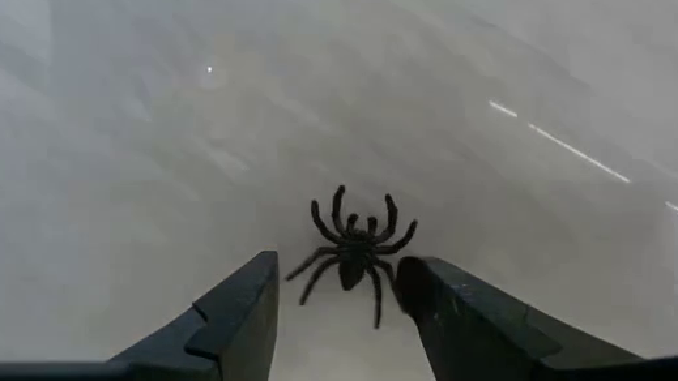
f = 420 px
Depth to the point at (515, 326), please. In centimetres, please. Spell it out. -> Seven centimetres
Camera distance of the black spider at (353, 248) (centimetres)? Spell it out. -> Eleven centimetres
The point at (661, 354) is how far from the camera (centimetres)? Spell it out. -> Ten centimetres
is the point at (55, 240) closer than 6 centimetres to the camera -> No
